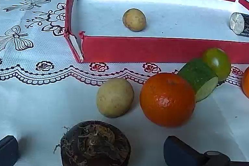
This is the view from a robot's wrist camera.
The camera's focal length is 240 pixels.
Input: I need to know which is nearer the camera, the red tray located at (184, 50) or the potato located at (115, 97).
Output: the potato
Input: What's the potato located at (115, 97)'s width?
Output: roughly 0.029 metres
